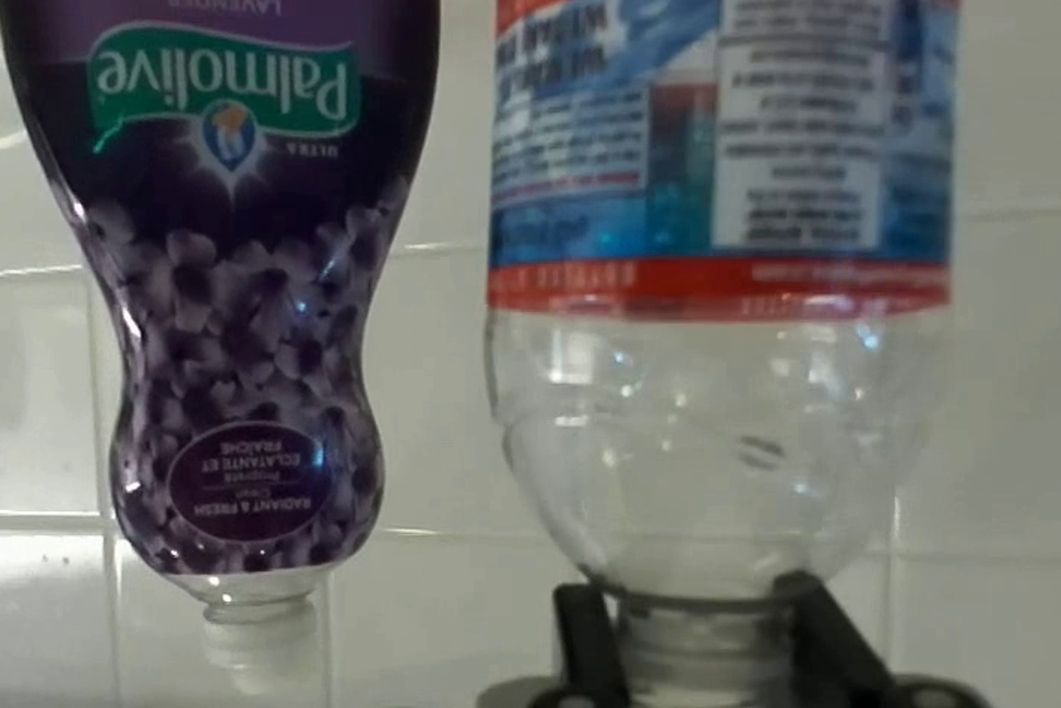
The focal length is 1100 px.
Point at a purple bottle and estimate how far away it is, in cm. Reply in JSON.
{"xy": [225, 86], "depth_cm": 24.2}
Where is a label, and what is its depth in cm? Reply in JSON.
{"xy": [724, 101], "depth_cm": 12.8}
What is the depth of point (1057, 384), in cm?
33.9
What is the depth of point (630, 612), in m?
0.157
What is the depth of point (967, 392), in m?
0.349
